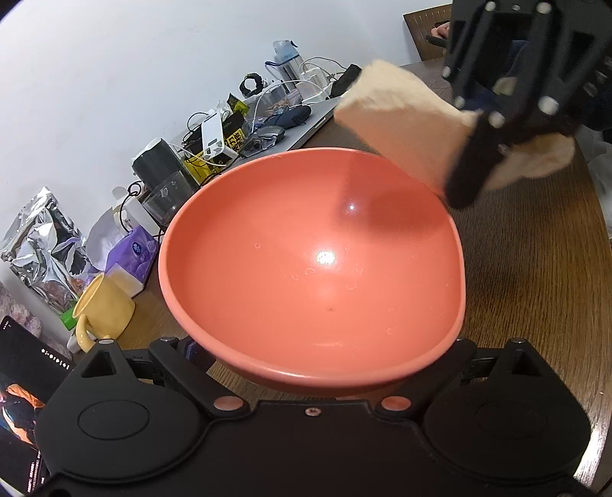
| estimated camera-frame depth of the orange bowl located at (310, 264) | 15.8 cm |
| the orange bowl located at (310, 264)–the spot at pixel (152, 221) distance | 48.4 cm |
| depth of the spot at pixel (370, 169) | 15.1 cm |
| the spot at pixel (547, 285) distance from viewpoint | 12.9 cm |
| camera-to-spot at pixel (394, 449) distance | 4.5 cm |
